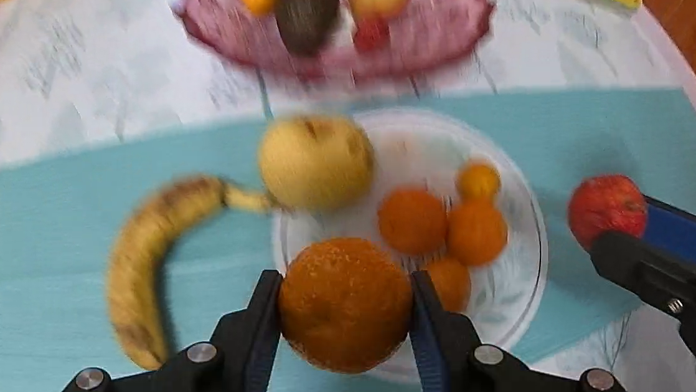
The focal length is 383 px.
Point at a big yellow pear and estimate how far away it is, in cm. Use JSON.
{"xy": [315, 161], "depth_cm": 21.6}
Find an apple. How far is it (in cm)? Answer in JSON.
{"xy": [607, 211], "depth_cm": 11.1}
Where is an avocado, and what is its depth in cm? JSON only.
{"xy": [307, 14], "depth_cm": 29.2}
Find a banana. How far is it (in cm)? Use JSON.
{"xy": [149, 243], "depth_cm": 21.4}
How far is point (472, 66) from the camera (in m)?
0.34
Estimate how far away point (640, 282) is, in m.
0.09
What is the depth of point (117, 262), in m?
0.20
